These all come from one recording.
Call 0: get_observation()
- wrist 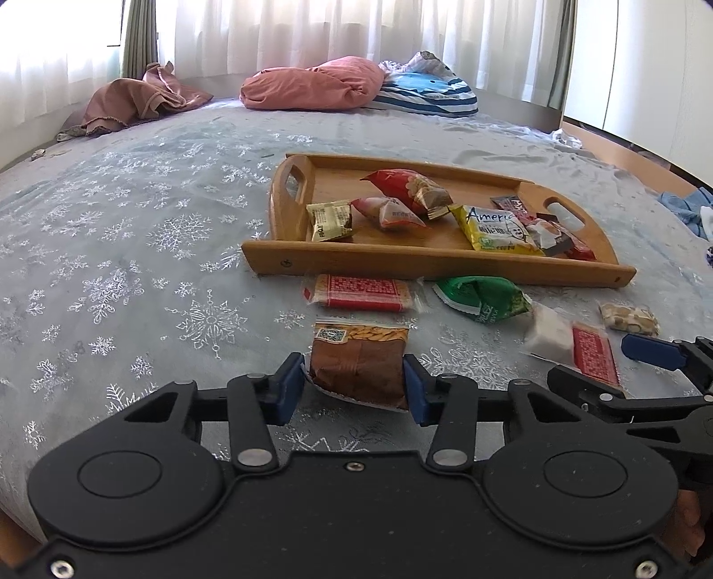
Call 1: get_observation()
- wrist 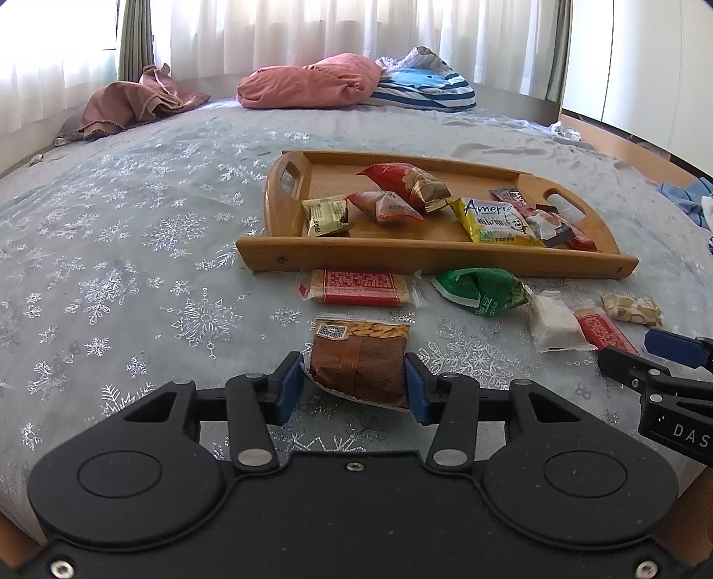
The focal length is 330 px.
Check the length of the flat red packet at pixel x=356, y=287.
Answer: Looks like 7.6 cm.
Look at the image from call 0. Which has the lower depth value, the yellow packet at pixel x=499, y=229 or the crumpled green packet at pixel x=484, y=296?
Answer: The crumpled green packet, it seems.
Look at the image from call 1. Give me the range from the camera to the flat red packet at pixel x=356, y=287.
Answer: Close to 21.4 cm.
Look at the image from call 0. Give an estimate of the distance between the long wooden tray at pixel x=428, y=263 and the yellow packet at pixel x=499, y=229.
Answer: That's roughly 10.3 cm.
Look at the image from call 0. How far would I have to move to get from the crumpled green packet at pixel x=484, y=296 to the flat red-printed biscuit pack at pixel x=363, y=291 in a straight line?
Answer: 8.0 cm
